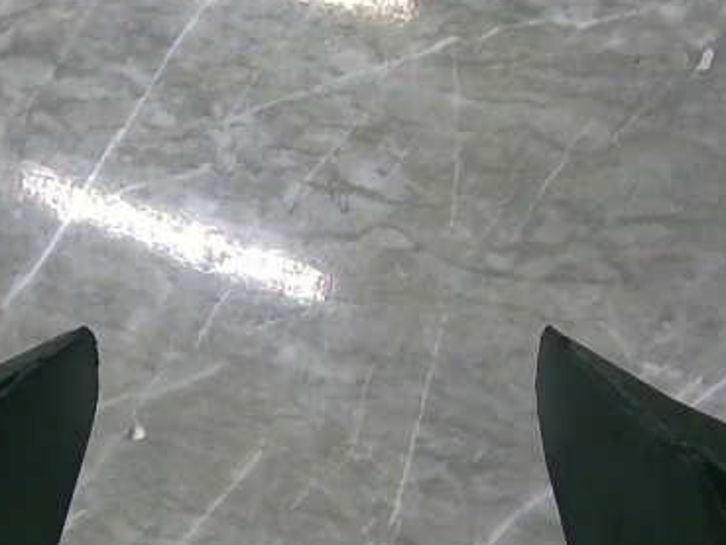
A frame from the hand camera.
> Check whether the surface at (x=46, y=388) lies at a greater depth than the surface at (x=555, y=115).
No
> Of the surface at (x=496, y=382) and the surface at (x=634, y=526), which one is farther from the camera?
surface at (x=496, y=382)
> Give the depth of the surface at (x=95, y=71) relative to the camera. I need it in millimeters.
310
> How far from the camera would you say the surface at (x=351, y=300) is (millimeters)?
300
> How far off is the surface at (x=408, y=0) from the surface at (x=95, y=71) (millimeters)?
131
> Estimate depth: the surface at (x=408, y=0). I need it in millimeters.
276
